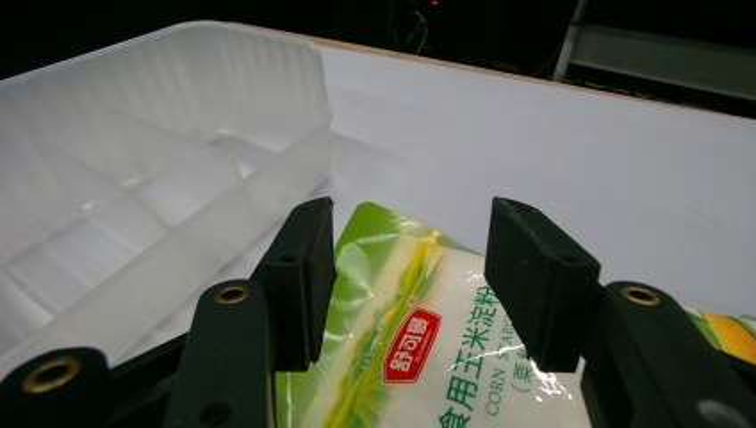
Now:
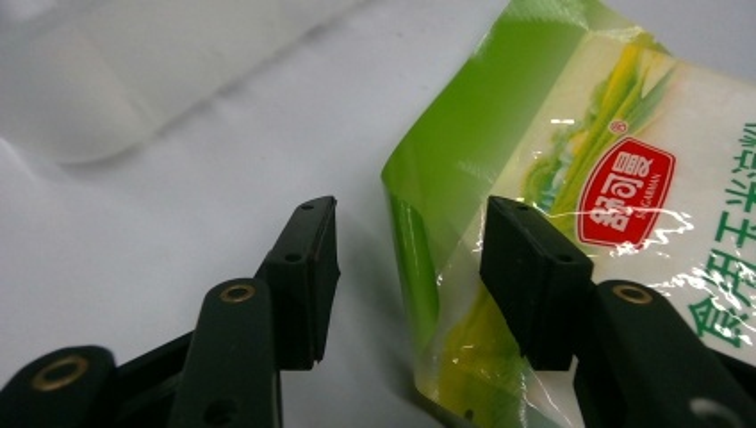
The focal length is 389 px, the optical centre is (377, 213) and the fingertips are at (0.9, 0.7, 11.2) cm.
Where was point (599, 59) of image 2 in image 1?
[404, 255]
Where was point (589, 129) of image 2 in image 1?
[396, 305]
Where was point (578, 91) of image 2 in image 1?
[391, 279]
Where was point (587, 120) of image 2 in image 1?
[395, 299]
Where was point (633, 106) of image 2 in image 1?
[421, 285]
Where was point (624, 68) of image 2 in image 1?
[417, 260]
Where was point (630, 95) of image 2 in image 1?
[419, 278]
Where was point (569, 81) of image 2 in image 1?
[387, 272]
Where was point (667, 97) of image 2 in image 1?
[439, 276]
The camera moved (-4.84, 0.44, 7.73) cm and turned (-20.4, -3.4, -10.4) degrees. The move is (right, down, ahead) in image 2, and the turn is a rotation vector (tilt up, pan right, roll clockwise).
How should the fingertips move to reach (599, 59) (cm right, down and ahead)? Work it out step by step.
Match in image 1: (404, 255)
Lens distortion: small
Without the rotation = (404, 255) rotated by (20.4, 3.4, 10.4) degrees = (433, 121)
Parallax in x = 433 − 599 = -166 px
Pixels from centre = 433 − 377 = 56 px
Depth = (focal length × move right − pixels from centre × move ahead) / parallax = (389 × (-4.84) − 56 × 7.73) / (-166) = (-1882.76 − 432.88) / (-166) = -2315.64 / (-166) = 13.9 cm
Right of the camera = (x − centre x) × depth / focal length = (599 − 377) × 13.9 / 389 = 7.9 cm
Down from the camera = (y − centre y) × depth / focal length = (59 − 213) × 13.9 / 389 = -5.5 cm
From the fingertips = (right, down, depth) − fingertips = (7.9, -5.5, 13.9) − (0.9, 0.7, 11.2) = (7.0, -6.2, 2.7) cm
Is that point where the fingertips would close? no
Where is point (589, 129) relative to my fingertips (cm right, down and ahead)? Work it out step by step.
Match in image 1: (396, 305)
Lens distortion: small
Without the rotation = (396, 305) rotated by (20.4, 3.4, 10.4) degrees = (415, 169)
Parallax in x = 415 − 589 = -174 px
Pixels from centre = 415 − 377 = 38 px
Depth = (focal length × move right − pixels from centre × move ahead) / parallax = (389 × (-4.84) − 38 × 7.73) / (-174) = (-1882.76 − 293.74) / (-174) = -2176.5 / (-174) = 12.5 cm
Right of the camera = (x − centre x) × depth / focal length = (589 − 377) × 12.5 / 389 = 6.8 cm
Down from the camera = (y − centre y) × depth / focal length = (129 − 213) × 12.5 / 389 = -2.7 cm
From the fingertips = (right, down, depth) − fingertips = (6.8, -2.7, 12.5) − (0.9, 0.7, 11.2) = (5.9, -3.4, 1.3) cm
Is that point where the fingertips would close? no
